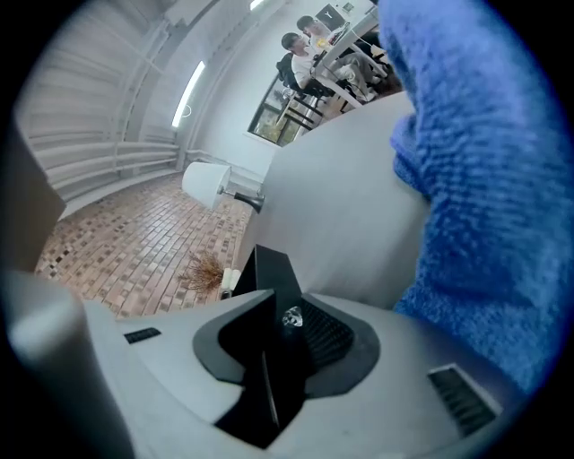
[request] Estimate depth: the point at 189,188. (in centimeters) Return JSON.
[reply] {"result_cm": 50}
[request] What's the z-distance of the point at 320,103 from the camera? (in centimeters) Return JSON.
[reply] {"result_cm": 242}
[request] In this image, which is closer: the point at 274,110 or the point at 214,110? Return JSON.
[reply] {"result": "point at 214,110"}
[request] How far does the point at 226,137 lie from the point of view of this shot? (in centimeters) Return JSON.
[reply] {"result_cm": 281}
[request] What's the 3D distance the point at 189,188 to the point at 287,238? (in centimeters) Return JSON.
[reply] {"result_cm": 53}
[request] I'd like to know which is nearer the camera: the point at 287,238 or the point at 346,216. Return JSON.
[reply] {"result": "point at 346,216"}
